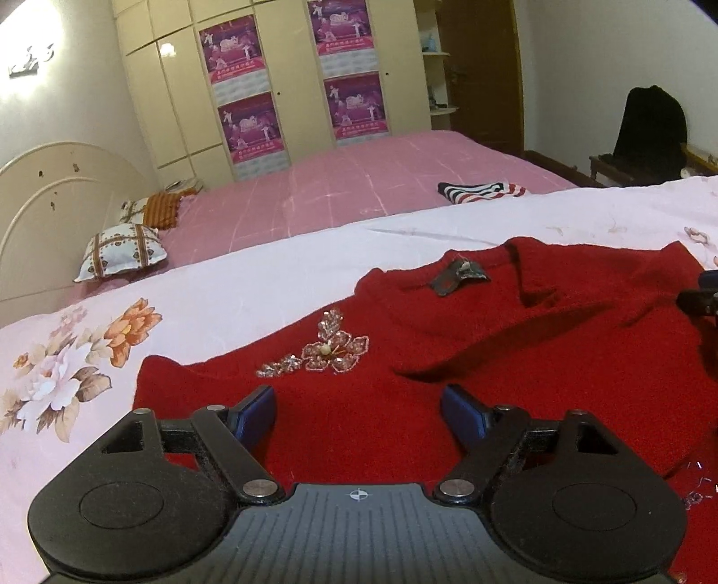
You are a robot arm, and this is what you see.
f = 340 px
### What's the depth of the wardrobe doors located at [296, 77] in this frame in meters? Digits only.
1.73

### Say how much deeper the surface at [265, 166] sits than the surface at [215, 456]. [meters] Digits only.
2.01

